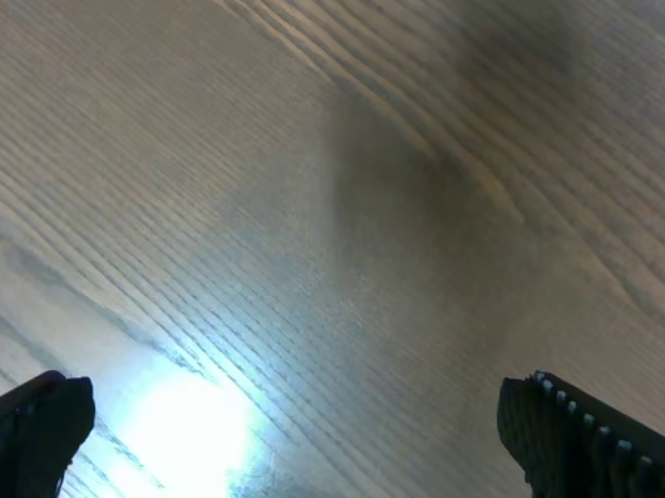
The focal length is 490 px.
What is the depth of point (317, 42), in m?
0.291
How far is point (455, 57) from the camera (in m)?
0.287
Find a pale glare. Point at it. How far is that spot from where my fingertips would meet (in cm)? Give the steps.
Where the fingertips would meet: at (293, 401), depth ≈ 9.5 cm
Pale glare: at (183, 431), depth ≈ 28.0 cm
Ahead = object depth - fingertip depth = 28.0 - 9.5 = 18.5 cm
Right of the fingertips ≈ -6.6 cm
Down from the fingertips ≈ 8.3 cm
Distance = sqrt(ahead^2 + right^2 + down^2) = sqrt(18.5^2 + (-6.6)^2 + 8.3^2) = 21.3 cm
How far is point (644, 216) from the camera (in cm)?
27.6
